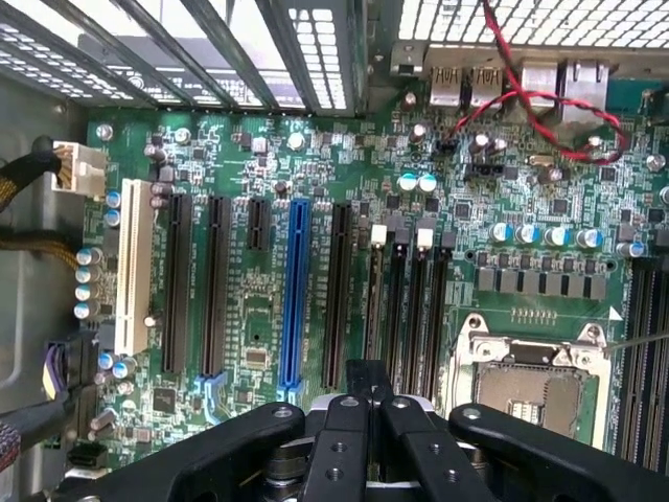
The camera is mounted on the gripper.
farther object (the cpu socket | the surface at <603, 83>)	cpu socket
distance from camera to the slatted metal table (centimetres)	not in this picture
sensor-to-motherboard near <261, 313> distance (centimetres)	21.0
